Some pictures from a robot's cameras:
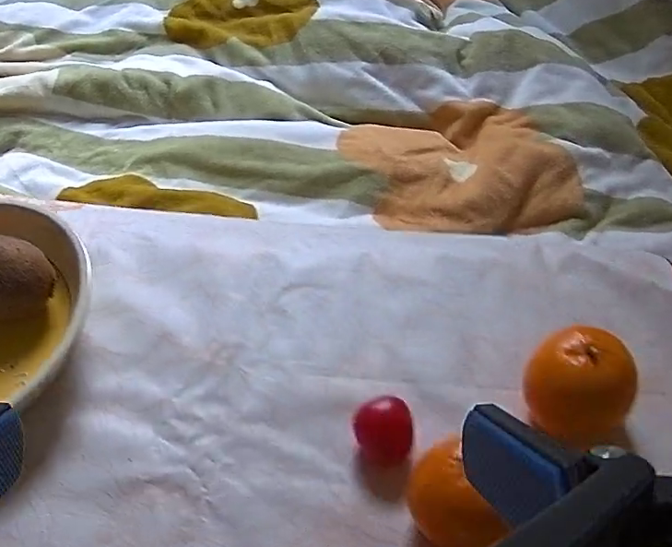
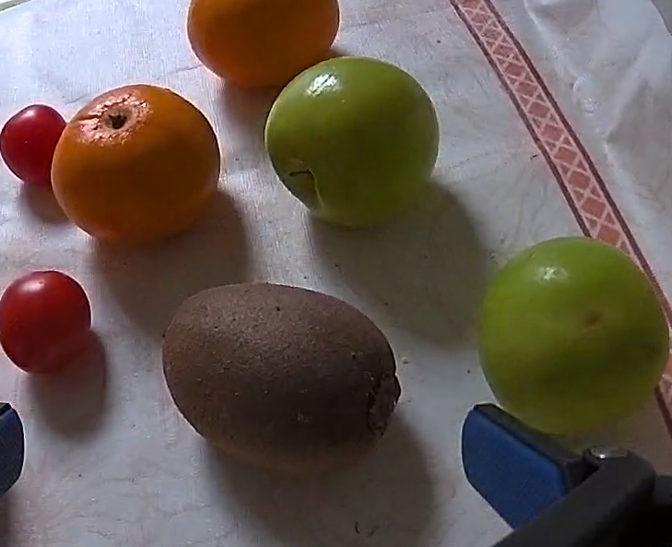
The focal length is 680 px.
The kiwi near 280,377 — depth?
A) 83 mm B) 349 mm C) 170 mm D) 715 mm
C) 170 mm
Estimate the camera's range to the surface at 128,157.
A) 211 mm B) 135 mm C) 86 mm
A) 211 mm
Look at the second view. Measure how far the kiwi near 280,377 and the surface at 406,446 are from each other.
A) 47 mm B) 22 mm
A) 47 mm
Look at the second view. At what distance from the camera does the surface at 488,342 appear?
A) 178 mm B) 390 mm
A) 178 mm
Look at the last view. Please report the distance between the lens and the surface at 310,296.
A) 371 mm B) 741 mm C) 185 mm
C) 185 mm
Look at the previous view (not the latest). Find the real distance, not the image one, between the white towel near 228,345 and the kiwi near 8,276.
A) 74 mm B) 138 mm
B) 138 mm
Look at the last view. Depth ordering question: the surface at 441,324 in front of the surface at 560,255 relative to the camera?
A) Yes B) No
B) No
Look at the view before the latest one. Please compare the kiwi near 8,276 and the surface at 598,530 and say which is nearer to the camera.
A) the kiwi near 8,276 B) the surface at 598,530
B) the surface at 598,530
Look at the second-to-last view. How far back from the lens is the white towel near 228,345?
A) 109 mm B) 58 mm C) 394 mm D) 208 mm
C) 394 mm
